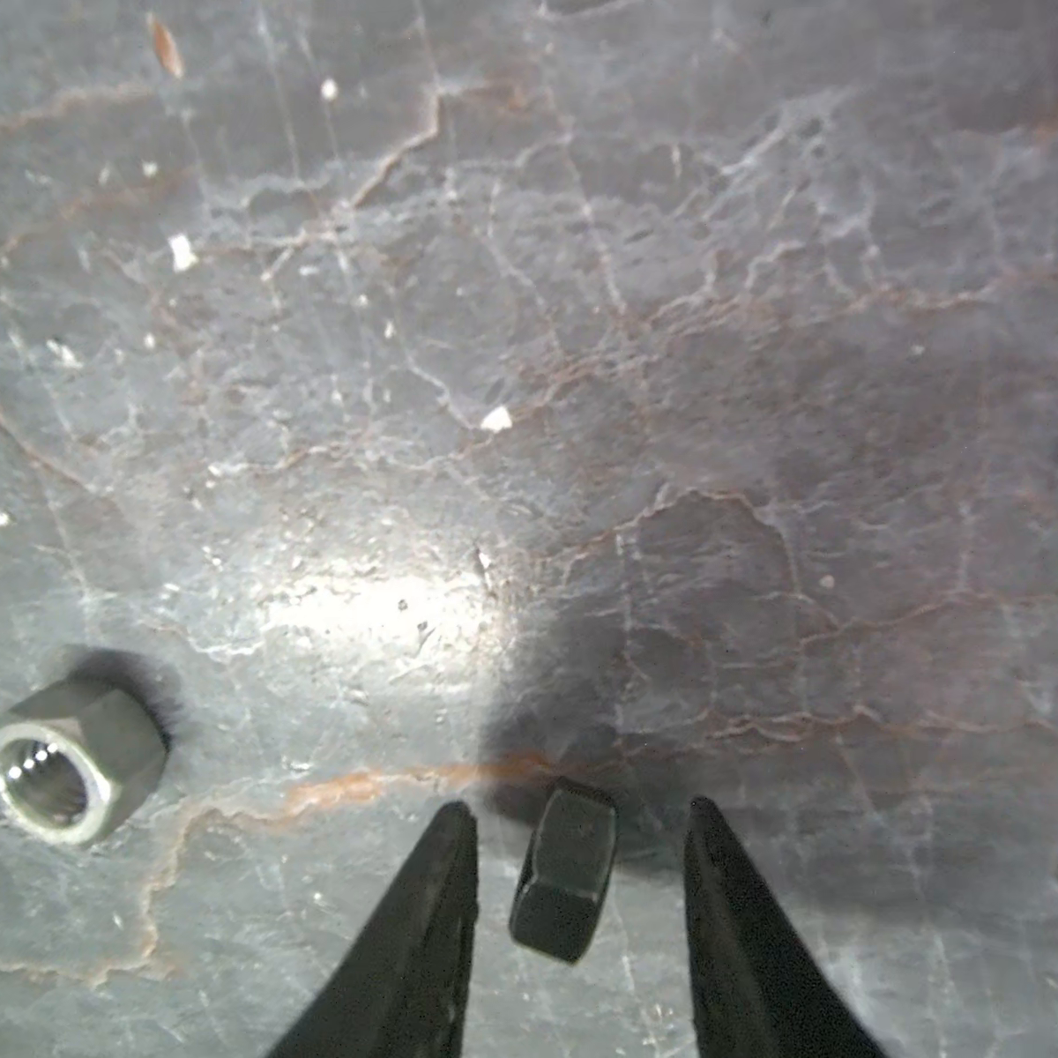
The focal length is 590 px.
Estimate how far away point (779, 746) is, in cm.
9.5
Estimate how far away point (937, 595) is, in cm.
8.6
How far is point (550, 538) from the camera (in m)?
0.092
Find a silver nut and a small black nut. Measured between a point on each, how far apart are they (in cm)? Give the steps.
Silver nut: pixel (75, 755), depth ≈ 9.8 cm
Small black nut: pixel (556, 901), depth ≈ 8.6 cm
Offset in the image plane ≈ 8.2 cm
Depth offset = 9.8 - 8.6 = 1.2 cm
Distance = √(offset in the image plane² + depth offset²) = √(8.2² + 1.2²) = 8.3 cm
